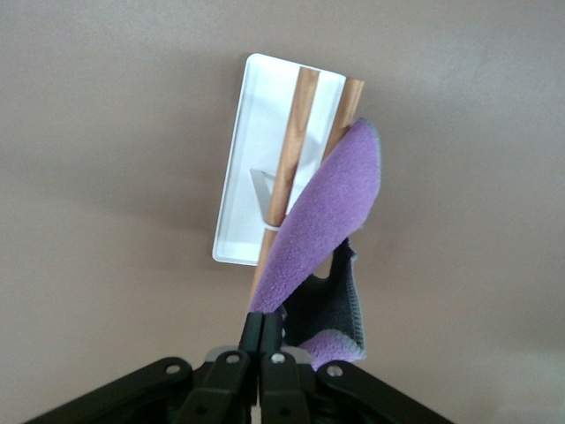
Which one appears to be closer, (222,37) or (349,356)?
(349,356)

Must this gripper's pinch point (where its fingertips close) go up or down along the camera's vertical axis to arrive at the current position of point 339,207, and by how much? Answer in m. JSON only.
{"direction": "up", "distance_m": 0.067}

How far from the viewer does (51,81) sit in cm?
32.0

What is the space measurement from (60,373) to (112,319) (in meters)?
0.12

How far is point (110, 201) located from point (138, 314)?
16.1 centimetres

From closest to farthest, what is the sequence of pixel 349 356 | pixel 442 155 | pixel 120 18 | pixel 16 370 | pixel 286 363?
pixel 286 363 → pixel 349 356 → pixel 120 18 → pixel 442 155 → pixel 16 370

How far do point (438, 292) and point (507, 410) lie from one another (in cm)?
38.4

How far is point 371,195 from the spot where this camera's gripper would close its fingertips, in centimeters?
10.3

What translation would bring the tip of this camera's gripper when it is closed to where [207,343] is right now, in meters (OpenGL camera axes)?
(-0.102, -0.120, -0.324)

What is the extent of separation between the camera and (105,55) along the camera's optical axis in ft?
1.04

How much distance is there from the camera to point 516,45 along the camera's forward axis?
1.216ft

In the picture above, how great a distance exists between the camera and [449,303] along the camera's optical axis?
52.6 cm

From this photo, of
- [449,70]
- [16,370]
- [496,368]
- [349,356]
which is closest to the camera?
[349,356]

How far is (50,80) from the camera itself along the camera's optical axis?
319 mm

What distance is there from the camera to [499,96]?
1.289ft

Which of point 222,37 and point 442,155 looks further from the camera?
point 442,155

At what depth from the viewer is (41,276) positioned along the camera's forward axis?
15.91 inches

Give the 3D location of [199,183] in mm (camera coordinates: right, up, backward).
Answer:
(-96, 36, -384)

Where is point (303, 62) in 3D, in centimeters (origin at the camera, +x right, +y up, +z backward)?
(1.8, 15.6, -34.6)

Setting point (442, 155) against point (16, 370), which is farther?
point (16, 370)

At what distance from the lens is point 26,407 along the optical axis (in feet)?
1.60

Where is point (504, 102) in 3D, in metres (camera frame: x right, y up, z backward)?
(0.257, 0.132, -0.397)

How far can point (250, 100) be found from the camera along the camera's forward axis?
1.144ft

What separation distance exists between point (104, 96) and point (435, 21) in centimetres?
34.1

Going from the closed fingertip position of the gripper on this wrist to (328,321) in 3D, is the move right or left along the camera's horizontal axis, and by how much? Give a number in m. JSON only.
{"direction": "right", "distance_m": 0.033}

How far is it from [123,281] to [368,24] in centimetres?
40.4

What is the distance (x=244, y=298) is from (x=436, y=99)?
341 millimetres
